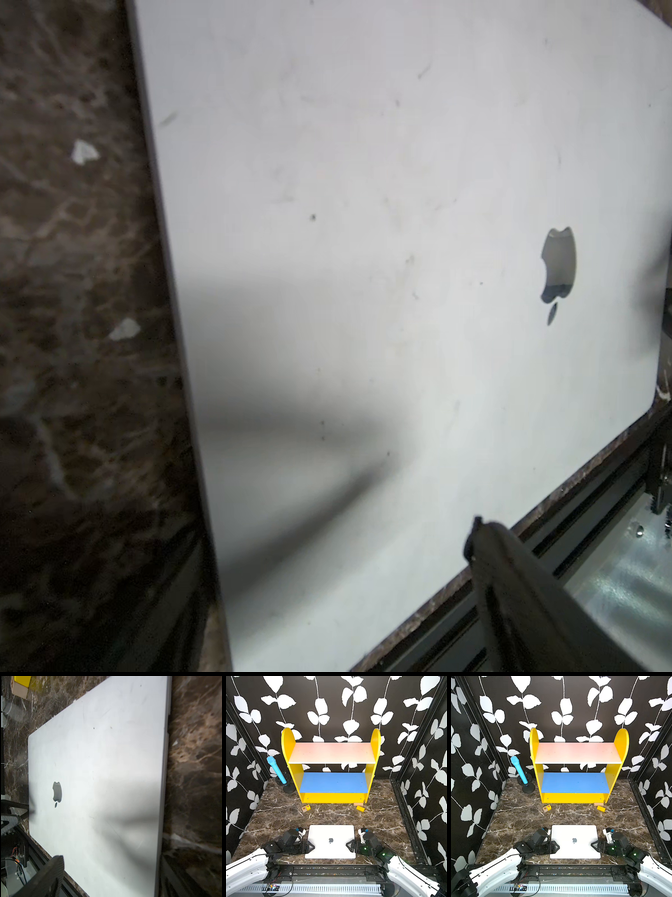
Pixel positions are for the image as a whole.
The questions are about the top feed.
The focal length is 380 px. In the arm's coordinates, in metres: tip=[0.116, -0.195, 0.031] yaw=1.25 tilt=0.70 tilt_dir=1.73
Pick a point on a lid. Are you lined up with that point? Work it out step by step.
Lid: at (394, 292)
Where the gripper would land, going straight down: (307, 507)
Offset right in the image: about 0.027 m
Offset up in the image: about 0.056 m
Image right, in the arm's axes = (cos(yaw), sin(yaw)) = (cos(1.25), sin(1.25)) = (0.315, 0.949)
Image up, in the arm's axes = (-sin(yaw), cos(yaw)) = (-0.949, 0.315)
Move = offset right * image right + offset up * image up = 0.027 * (0.315, 0.949) + 0.056 * (-0.949, 0.315) = (-0.045, 0.043) m
Target = tip + move = (0.116, -0.195) + (-0.045, 0.043) = (0.071, -0.152) m
Length of the move = sqrt((-0.045)^2 + 0.043^2) = 0.062 m
Lined up (within 0.02 m)? 0.062 >= 0.02, so no
